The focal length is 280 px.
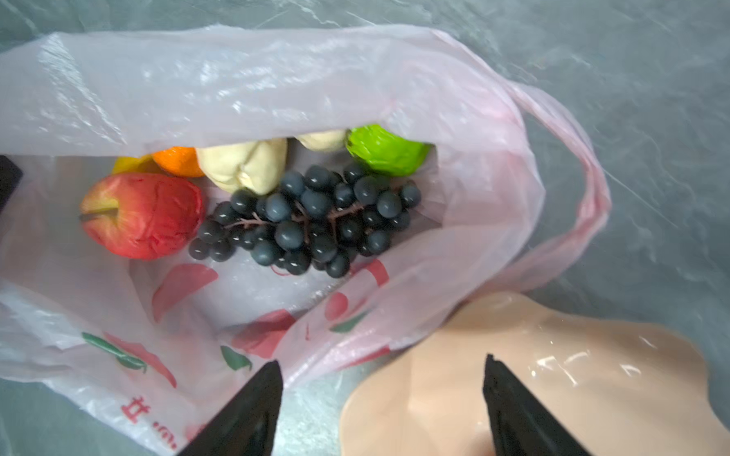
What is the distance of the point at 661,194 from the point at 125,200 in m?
0.405

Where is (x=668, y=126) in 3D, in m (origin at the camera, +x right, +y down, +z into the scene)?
(0.258, -0.081, 0.215)

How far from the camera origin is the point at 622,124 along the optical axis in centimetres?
22.1

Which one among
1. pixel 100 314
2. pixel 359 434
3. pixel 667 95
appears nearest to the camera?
pixel 359 434

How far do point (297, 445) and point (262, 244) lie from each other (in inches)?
5.84

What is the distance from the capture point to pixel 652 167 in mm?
212

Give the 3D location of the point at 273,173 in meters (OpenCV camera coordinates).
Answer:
(-0.071, -0.041, 0.221)

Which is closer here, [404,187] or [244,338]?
[404,187]

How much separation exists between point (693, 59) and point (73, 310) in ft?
1.641

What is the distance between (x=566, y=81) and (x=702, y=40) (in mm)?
126

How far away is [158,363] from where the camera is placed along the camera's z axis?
0.186 meters

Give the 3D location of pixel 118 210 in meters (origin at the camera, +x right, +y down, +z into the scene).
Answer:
(-0.169, -0.012, 0.200)

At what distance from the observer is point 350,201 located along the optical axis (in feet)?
0.649

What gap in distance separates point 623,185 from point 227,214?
0.321 metres

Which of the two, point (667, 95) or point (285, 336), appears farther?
point (667, 95)

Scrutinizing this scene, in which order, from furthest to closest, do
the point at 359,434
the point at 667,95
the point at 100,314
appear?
the point at 667,95
the point at 100,314
the point at 359,434

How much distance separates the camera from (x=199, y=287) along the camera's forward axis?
0.814 ft

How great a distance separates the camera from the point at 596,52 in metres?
0.234

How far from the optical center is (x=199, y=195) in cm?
23.7

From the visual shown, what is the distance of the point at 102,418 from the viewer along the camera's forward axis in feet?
0.506

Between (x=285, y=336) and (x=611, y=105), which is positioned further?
(x=611, y=105)

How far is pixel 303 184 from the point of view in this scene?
0.651 feet
